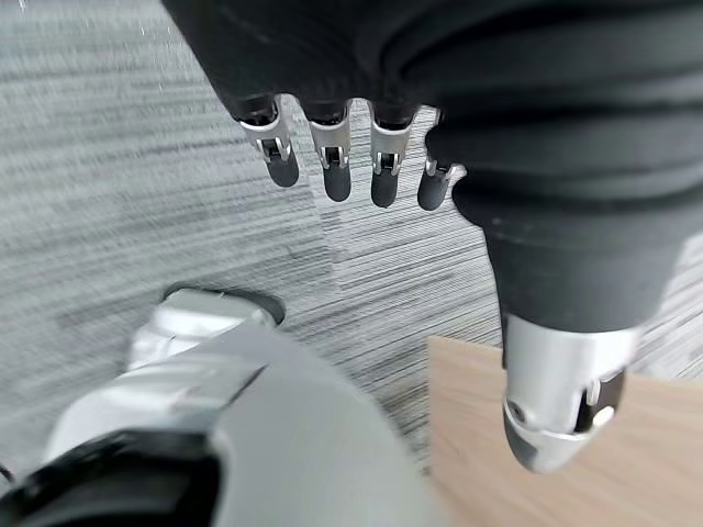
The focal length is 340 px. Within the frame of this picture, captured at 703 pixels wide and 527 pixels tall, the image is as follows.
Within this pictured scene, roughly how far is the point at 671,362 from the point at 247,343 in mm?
1210

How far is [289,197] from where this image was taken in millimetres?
631

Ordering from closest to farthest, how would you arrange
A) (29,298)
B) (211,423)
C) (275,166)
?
(211,423)
(275,166)
(29,298)

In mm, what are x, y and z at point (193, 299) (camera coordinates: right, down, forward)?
(-261, 28, 549)

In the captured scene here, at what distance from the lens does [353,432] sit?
0.146 meters

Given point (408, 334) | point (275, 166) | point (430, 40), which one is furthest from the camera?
point (408, 334)

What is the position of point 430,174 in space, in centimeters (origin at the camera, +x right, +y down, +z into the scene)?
(3.3, -4.9, 15.7)

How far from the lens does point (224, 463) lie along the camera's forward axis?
0.110 metres

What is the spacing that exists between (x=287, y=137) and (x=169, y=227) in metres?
0.494

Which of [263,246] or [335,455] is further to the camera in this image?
[263,246]

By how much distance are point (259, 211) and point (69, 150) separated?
282mm

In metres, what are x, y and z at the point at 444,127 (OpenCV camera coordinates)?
(0.016, -0.029, 0.064)

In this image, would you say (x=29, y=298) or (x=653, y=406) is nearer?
(x=653, y=406)

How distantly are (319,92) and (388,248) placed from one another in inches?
24.36

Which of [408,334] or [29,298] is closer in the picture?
[29,298]

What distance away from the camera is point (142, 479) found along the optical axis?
0.363ft

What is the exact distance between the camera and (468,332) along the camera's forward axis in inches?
29.32

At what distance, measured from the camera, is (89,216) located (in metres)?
0.522

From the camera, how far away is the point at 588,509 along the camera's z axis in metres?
0.368

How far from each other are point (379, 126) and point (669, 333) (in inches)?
47.52

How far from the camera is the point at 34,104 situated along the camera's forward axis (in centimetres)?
50.4

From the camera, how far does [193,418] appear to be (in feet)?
0.418
